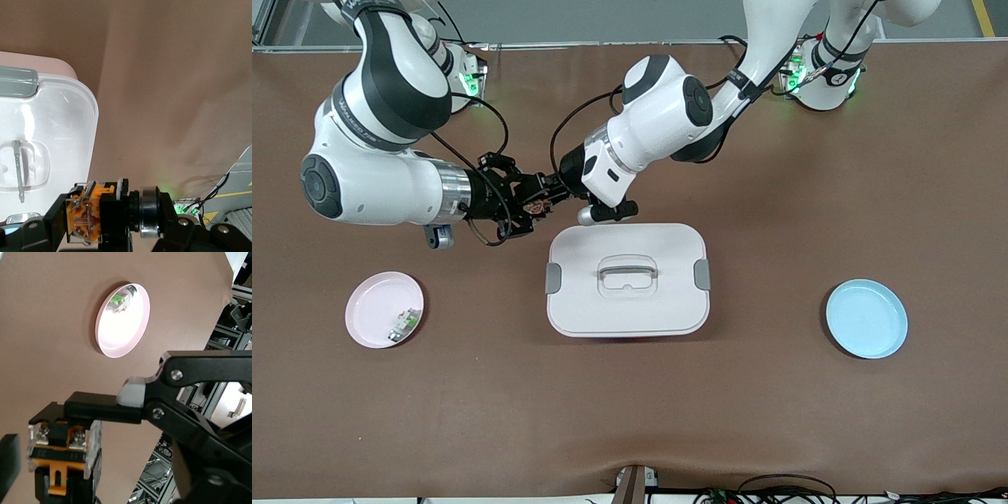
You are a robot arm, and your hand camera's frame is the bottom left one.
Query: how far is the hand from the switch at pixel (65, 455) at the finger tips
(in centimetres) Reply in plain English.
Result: The switch at pixel (65, 455) lies roughly 3.8 cm from the fingertips.
